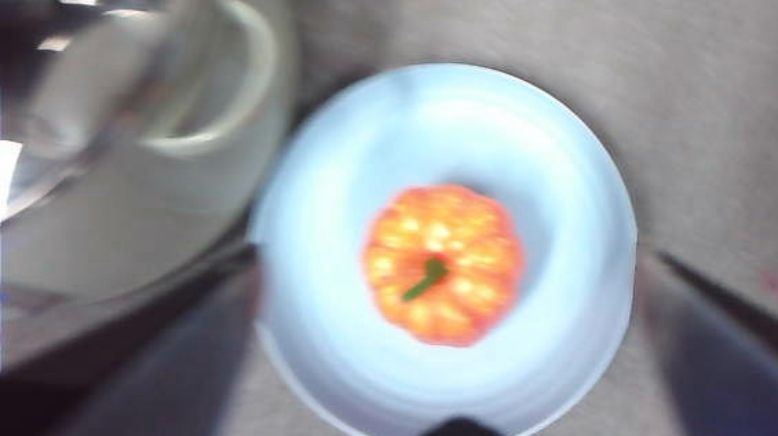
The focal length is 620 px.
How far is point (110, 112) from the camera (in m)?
0.239
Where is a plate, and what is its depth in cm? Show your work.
Location: (551, 169)
Edges: (427, 65), (459, 415)
Size in the image = √((459 - 427)² + (415 - 65)²) = 351 px
Real size ≈ 18.6 cm
Distance from the camera = focal length · real size / size in the image = 620 · 18.6 / 351 = 32.9 cm
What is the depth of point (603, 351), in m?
0.297
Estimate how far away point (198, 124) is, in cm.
26.5
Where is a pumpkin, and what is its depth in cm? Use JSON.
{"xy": [441, 263], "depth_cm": 28.1}
